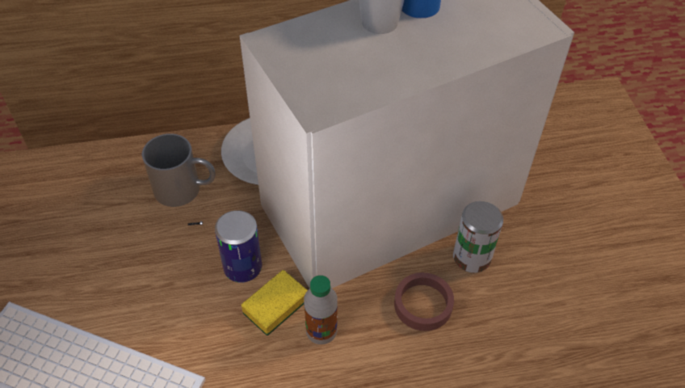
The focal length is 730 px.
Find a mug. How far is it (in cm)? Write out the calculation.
Pixel: (177, 179)
Edge pixels: (146, 144), (196, 194)
Size in the image = √((196 − 146)² + (194 − 144)²) = 71 px
Actual size ≈ 12.6 cm
Depth = focal length × actual size ÷ size in the image = 730 × 12.6 ÷ 71 = 129.5 cm
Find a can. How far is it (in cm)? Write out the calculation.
Pixel: (477, 236)
Edge pixels: (458, 231), (496, 242)
Size in the image = √((496 − 458)² + (242 − 231)²) = 40 px
Actual size ≈ 6.3 cm
Depth = focal length × actual size ÷ size in the image = 730 × 6.3 ÷ 40 = 115.0 cm
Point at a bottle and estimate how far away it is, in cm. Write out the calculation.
Pixel: (321, 310)
Edge pixels: (304, 309), (337, 309)
Size in the image = 337 − 304 = 33 px
Actual size ≈ 4.8 cm
Depth = focal length × actual size ÷ size in the image = 730 × 4.8 ÷ 33 = 106.2 cm
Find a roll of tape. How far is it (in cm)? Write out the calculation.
Pixel: (430, 282)
Edge pixels: (394, 301), (453, 301)
Size in the image = 453 − 394 = 59 px
Actual size ≈ 9.6 cm
Depth = focal length × actual size ÷ size in the image = 730 × 9.6 ÷ 59 = 118.8 cm
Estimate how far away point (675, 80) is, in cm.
278.8
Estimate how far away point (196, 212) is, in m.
1.33
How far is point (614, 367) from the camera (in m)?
1.15
